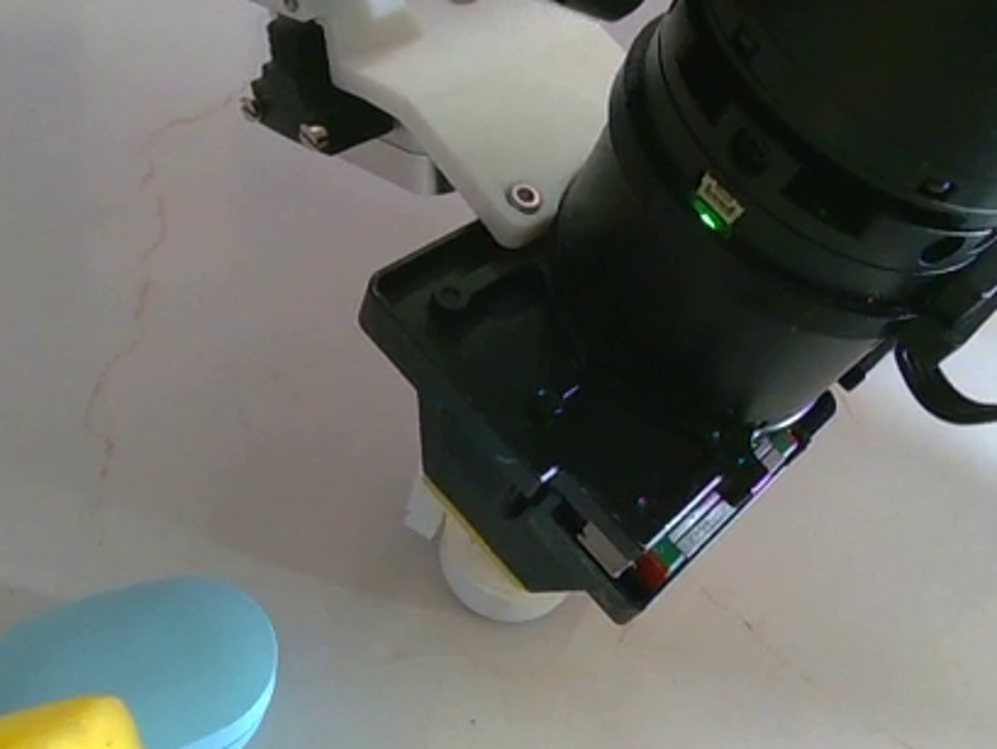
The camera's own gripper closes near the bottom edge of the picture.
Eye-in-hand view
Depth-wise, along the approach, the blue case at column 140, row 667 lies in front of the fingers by 8 centimetres.
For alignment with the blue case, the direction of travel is left.
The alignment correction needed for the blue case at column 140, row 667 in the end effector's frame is 10 centimetres left and 6 centimetres down.
